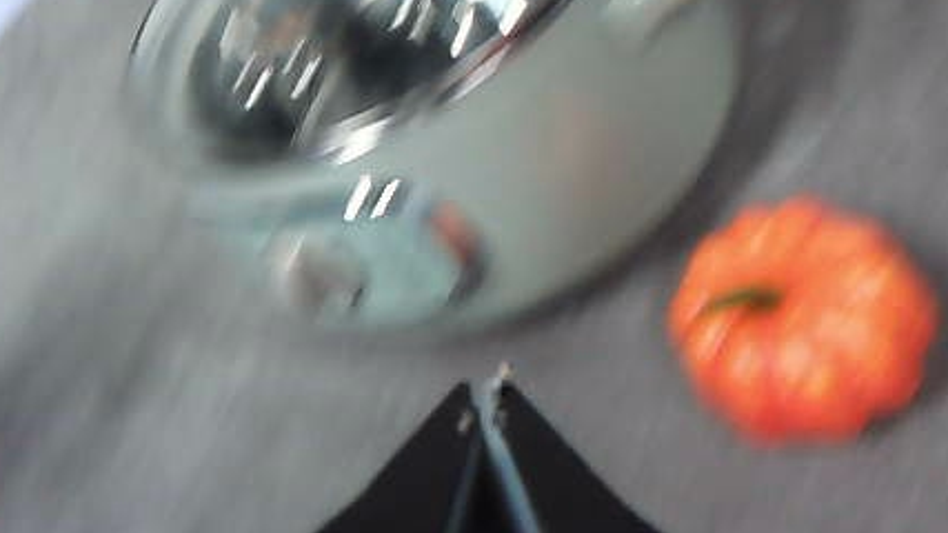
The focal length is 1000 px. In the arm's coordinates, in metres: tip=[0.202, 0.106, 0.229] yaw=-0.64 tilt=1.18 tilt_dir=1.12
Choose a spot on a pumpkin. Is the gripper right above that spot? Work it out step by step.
Pumpkin: pixel (804, 318)
Spot straight below the gripper: below the image
Gap right in the image ≈ 0.037 m
Gap up in the image ≈ 0.123 m
Image right, in the arm's axes = (cos(yaw), sin(yaw)) = (cos(-0.64), sin(-0.64)) = (0.802, -0.597)
Image up, in the arm's axes = (-sin(yaw), cos(yaw)) = (0.597, 0.802)
Move = gap right × image right + gap up × image up = 0.037 × (0.802, -0.597) + 0.123 × (0.597, 0.802) = (0.103, 0.077) m
Target = tip + move = (0.202, 0.106) + (0.103, 0.077) = (0.305, 0.183) m
Distance to move = √(0.103² + 0.077²) = 0.129 m
Lined up (within 0.02 m)? 0.129 ≥ 0.02, so no
